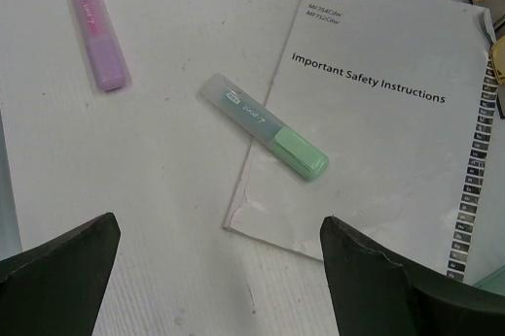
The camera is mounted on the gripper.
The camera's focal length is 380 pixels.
Prompt: How far ahead of your fingertips is the pink highlighter near 98,30, counting only the way the gripper faces?
Response: About 9 inches

Prompt: How far ahead of your fingertips is the green highlighter near 263,126, counting only the way the gripper faces?
Response: About 6 inches

Prompt: How far ahead of your fingertips is the safety booklet near 380,139, counting only the way the gripper faces?
Response: About 6 inches

Prompt: how much to nudge the hand left or right for the safety booklet near 380,139
Response: Right by 5 inches

Prompt: Are the gripper and the green highlighter near 263,126 aligned to within 2 inches? True or false?
Response: False

